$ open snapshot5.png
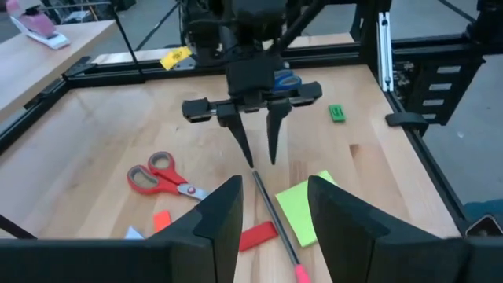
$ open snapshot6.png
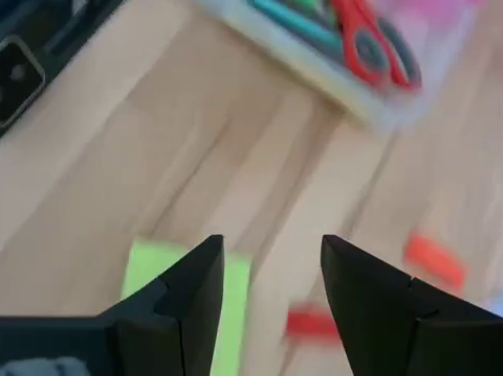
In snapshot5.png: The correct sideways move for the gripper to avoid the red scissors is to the right.
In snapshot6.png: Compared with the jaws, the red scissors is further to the right in the image.
